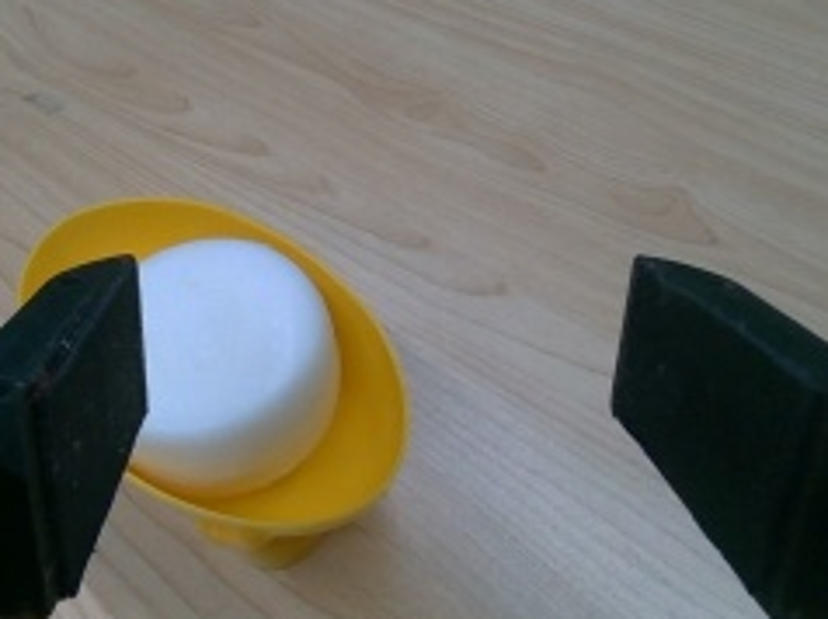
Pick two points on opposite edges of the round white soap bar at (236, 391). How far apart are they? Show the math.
Physical size ≈ 6.5 cm
Edge pixels: (233, 493), (242, 242)
Apparent size = √((242 − 233)² + (493 − 242)²) = 251 px
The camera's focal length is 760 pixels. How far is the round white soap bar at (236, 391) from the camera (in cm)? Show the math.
Depth = focal length × physical size / apparent size = 760 × 6.5 / 251 = 19.7 cm
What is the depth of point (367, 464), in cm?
18.2
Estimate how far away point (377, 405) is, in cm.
19.0
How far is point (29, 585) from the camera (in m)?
0.073
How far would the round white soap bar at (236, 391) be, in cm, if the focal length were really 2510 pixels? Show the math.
Depth = focal length × physical size / apparent size = 2510 × 6.5 / 251 = 65.0 cm
